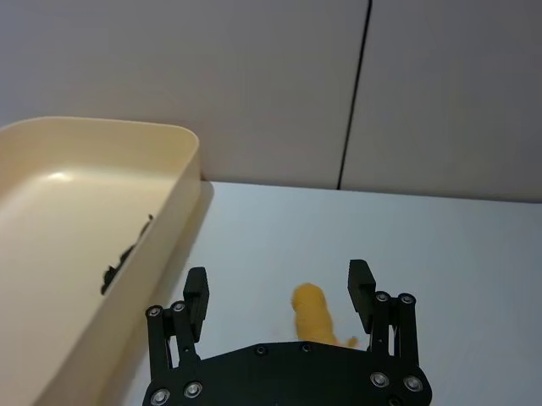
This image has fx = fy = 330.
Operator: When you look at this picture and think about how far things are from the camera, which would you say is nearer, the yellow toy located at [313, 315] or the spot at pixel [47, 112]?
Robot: I'd say the yellow toy located at [313, 315].
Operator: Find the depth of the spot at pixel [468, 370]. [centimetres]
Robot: The depth is 26.2 cm.
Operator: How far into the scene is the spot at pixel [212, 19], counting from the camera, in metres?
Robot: I'd say 0.325 m.
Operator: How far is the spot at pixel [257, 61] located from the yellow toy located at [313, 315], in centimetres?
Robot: 25.8 cm or so.
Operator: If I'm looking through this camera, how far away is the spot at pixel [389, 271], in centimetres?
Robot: 33.9 cm.
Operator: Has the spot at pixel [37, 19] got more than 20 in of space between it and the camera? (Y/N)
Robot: N
